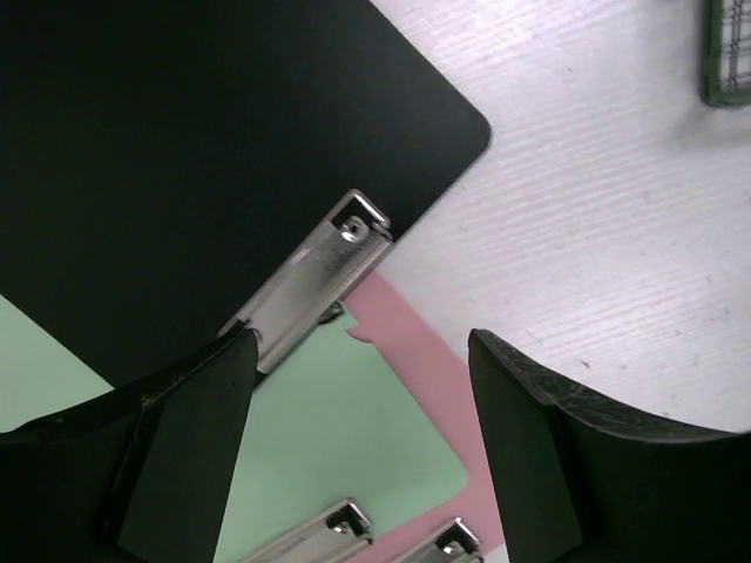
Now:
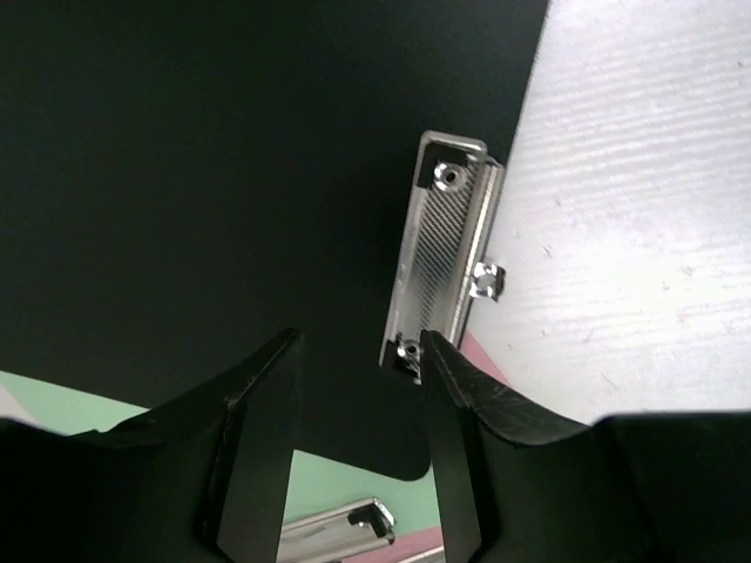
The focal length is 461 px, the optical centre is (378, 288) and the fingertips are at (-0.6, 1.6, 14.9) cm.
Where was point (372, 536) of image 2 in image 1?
[351, 540]
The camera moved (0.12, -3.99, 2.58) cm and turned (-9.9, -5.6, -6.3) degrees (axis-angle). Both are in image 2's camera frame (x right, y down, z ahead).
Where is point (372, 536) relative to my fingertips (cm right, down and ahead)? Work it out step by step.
In image 1: (351, 540)
Lens distortion: small
With the camera's turn undone = (351, 540) rotated by (9.9, 5.6, 6.3) degrees = (375, 442)
Parallax in y = 442 - 536 = -94 px
Pixels from centre = 442 - 288 = 154 px
Depth = (focal length × move down - pixels from centre × move ahead) / parallax = (461 × (-3.99) - 154 × 2.58) / (-94) = (-1839.39 - 397.32) / (-94) = -2236.71 / (-94) = 23.8 cm
Right of the camera ≈ -0.3 cm
Down from the camera ≈ 13.0 cm
From the fingertips = (right, down, depth) - fingertips = (-0.3, 13.0, 23.8) - (-0.6, 1.6, 14.9) = (0.3, 11.4, 8.9) cm
Would closing now pinch that exact spot? no
